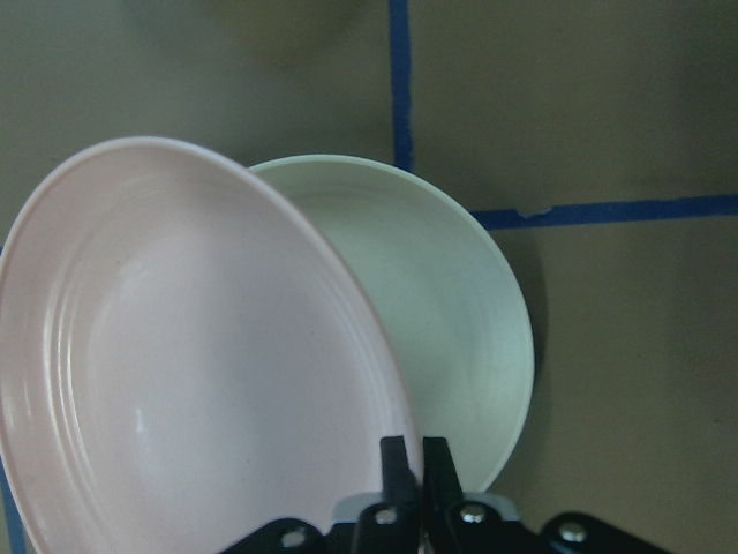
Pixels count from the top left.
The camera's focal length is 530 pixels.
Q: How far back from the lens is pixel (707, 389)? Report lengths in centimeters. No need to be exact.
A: about 26 centimeters
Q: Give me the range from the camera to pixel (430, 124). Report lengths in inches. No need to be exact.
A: about 10 inches
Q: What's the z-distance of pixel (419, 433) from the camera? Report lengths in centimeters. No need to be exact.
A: about 15 centimeters
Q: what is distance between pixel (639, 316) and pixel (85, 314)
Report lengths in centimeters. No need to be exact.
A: about 25 centimeters
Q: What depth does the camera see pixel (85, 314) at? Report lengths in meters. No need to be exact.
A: about 0.21 meters
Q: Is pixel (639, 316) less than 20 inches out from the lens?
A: yes
